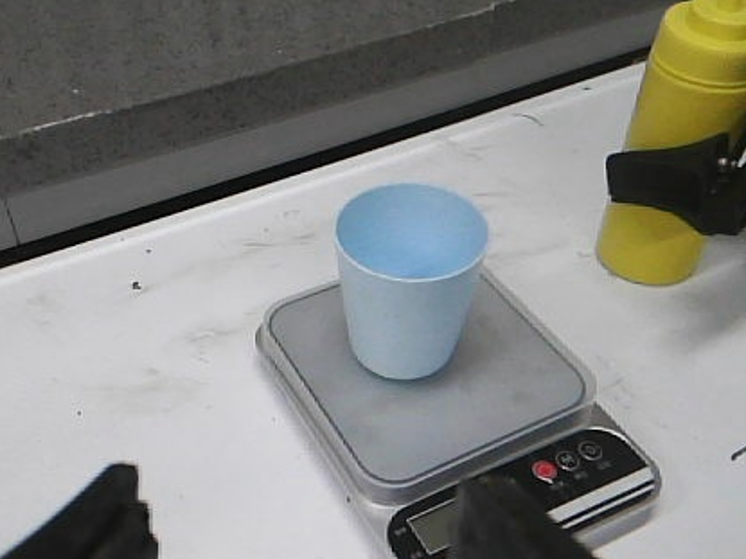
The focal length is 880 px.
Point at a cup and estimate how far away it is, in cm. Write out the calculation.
Pixel: (408, 239)
Edges: (412, 184), (412, 378)
Size in the image = 378 - 184 = 194 px
Actual size ~ 9.9 cm
Depth = focal length * actual size / size in the image = 880 * 9.9 / 194 = 44.9 cm
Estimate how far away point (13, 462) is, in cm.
47.6
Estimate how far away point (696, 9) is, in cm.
46.5
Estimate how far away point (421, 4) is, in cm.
64.5
